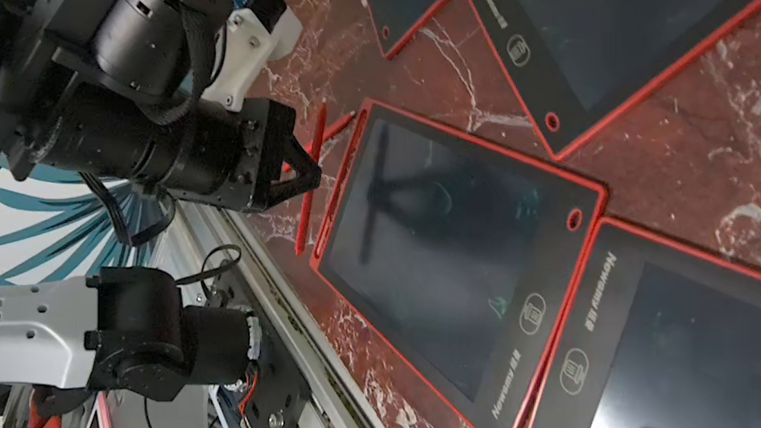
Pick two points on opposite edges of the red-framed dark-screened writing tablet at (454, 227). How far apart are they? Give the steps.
Real span ~ 14.3 cm
Opposite edges: (405, 359), (487, 143)
Span in the image = sqrt((487 - 405)**2 + (359 - 143)**2) = 231 px
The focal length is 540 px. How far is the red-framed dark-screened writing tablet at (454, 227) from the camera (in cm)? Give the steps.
Distance = focal length * real span / span in the image = 540 * 14.3 / 231 = 33.4 cm
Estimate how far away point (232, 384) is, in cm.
48.7
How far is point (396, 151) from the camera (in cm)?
40.6
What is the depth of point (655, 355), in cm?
24.0
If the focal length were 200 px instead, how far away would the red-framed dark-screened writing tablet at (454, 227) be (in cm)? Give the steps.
Distance = focal length * real span / span in the image = 200 * 14.3 / 231 = 12.4 cm
